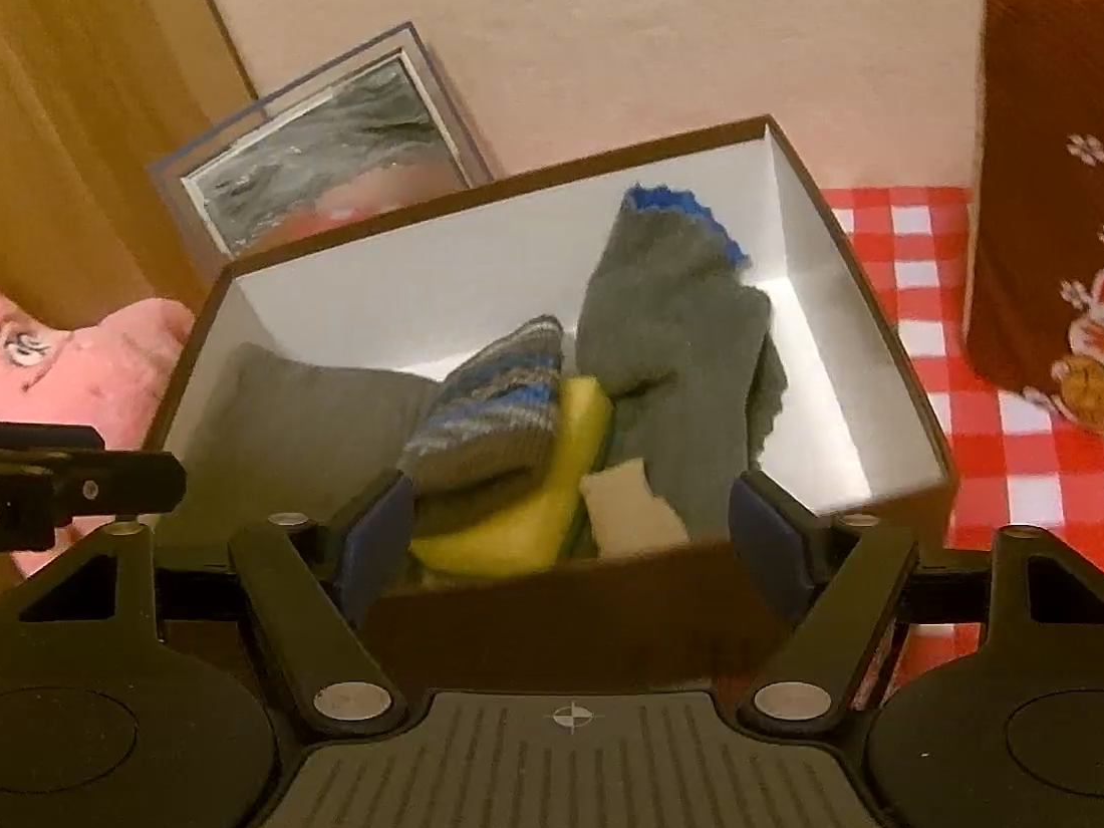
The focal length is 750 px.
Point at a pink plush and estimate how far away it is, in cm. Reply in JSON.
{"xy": [40, 364], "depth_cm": 36.3}
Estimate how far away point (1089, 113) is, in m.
0.232
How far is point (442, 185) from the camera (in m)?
0.554
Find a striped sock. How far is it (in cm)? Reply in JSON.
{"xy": [494, 414], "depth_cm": 35.1}
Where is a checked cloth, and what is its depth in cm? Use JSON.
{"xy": [1075, 514], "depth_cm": 28.8}
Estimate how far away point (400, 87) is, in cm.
52.8
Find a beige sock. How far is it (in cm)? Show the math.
Pixel: (632, 503)
Edges: (590, 522), (664, 501)
Size in the image = sqrt((664 - 590)^2 + (522 - 501)^2) = 77 px
Actual size ≈ 3.6 cm
Depth = focal length * actual size / size in the image = 750 * 3.6 / 77 = 35.1 cm
